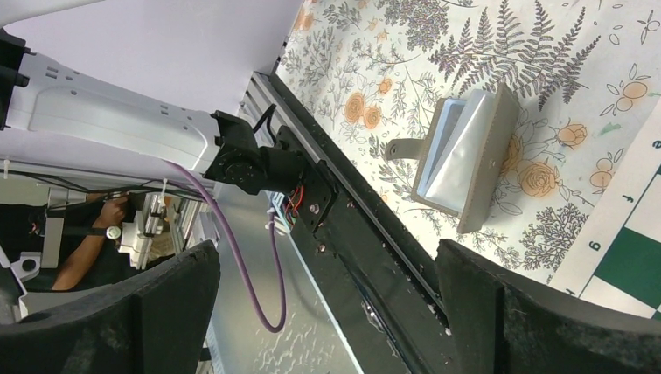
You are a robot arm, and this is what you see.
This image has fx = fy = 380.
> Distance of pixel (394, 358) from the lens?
37.3 cm
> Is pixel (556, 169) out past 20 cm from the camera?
Yes
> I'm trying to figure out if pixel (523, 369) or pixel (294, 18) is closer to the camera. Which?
Pixel (523, 369)
